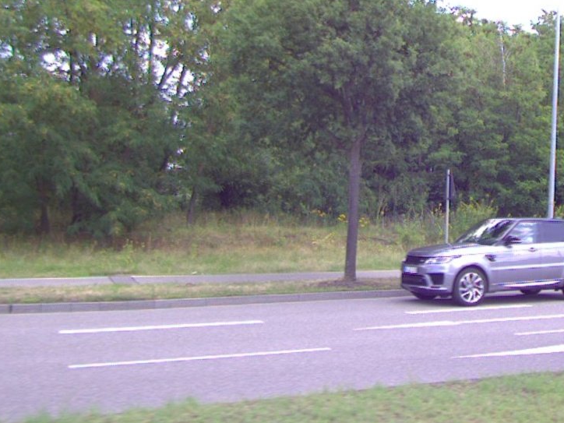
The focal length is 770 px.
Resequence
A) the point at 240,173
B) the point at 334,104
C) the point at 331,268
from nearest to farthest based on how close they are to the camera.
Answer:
the point at 334,104
the point at 331,268
the point at 240,173

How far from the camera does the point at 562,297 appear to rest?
15777 millimetres

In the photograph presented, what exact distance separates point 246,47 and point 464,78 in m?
5.01

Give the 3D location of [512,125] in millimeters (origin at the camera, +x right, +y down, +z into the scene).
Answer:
(9922, -3616, 32030)

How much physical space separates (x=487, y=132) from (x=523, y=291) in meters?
15.8

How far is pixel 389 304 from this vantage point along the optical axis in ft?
48.7

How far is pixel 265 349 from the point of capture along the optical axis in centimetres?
988

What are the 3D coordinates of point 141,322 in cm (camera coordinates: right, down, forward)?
(-219, 173, 1292)

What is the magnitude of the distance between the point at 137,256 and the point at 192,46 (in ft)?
20.5

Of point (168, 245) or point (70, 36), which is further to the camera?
point (168, 245)

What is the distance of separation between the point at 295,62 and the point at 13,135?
9592 millimetres

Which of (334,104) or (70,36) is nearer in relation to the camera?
(334,104)

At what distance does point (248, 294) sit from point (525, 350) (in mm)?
8275

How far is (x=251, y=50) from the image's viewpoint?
1715 cm

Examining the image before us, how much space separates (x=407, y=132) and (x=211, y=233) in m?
10.3

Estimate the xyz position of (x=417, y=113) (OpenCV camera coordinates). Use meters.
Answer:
(3.47, -2.42, 19.34)

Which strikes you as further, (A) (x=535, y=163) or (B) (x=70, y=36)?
(A) (x=535, y=163)

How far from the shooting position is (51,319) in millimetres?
13482

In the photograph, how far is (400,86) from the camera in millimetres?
17798

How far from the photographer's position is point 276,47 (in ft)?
56.8

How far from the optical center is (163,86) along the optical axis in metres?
26.7

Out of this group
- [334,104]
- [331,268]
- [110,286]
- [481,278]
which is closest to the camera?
[481,278]

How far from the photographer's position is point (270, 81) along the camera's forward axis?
2068 cm
